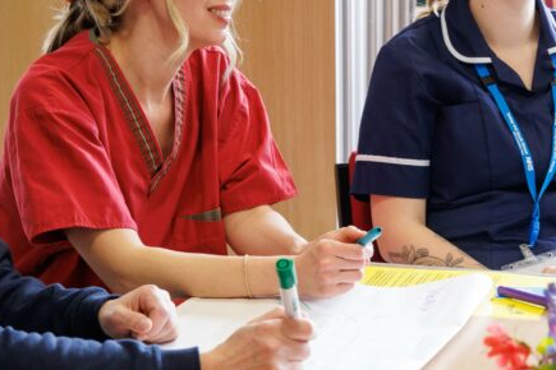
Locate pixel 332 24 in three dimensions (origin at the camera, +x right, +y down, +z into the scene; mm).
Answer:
(126, -370, 3310)

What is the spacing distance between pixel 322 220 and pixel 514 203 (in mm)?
808

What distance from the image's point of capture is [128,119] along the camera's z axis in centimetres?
231

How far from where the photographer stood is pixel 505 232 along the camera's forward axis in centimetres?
267

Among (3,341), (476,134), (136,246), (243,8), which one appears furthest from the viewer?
(243,8)

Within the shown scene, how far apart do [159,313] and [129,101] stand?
63 centimetres

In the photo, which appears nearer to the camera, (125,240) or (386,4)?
(125,240)

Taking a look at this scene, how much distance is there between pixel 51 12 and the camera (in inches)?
133

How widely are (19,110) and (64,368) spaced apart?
0.73 m

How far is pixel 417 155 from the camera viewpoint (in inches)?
105

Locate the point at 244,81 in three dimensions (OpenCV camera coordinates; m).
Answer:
(-0.06, -0.19, 2.56)

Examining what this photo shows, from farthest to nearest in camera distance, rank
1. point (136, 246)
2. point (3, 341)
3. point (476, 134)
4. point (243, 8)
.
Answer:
1. point (243, 8)
2. point (476, 134)
3. point (136, 246)
4. point (3, 341)

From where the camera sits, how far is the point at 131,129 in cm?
232

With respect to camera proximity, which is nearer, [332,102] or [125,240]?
[125,240]

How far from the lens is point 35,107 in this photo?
7.20ft

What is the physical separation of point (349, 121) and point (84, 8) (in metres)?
1.21

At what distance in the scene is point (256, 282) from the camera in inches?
76.8

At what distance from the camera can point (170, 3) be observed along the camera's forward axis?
7.62 ft

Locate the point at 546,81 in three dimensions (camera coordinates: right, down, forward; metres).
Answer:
(0.50, -0.19, 2.70)

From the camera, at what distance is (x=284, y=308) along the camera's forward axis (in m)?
1.57

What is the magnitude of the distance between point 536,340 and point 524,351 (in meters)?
0.57

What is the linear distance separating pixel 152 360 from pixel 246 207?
0.88m
